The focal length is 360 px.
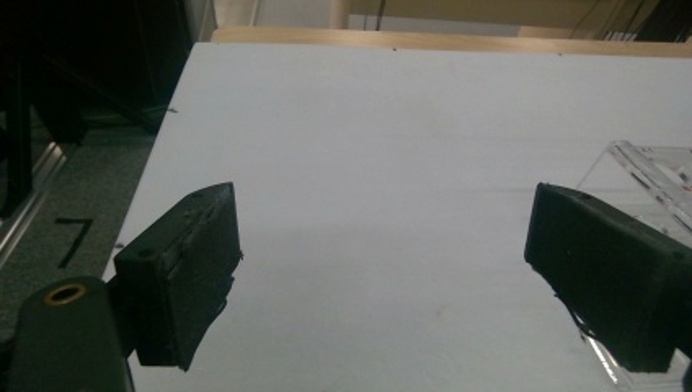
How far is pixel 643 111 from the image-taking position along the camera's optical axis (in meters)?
0.33

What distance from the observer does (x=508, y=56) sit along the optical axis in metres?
0.40

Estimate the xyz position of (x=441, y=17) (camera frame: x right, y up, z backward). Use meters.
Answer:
(0.406, 0.758, -1.495)

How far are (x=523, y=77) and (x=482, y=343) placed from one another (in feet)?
0.98

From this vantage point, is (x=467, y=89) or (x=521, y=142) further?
(x=467, y=89)

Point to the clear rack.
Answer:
[652, 173]

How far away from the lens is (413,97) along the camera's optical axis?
30.8 centimetres

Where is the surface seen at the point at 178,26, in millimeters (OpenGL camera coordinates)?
(-569, 576, -1198)

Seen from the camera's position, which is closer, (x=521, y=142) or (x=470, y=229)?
(x=470, y=229)

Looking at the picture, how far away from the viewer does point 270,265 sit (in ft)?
0.58

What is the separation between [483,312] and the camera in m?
0.17

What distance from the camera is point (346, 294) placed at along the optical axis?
16.9 centimetres

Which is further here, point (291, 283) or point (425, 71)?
point (425, 71)

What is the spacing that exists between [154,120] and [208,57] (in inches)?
43.20

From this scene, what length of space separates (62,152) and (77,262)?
0.50 m

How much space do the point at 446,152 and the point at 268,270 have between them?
0.502 feet

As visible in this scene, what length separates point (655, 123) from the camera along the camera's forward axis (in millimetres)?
318

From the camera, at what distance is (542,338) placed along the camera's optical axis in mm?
162
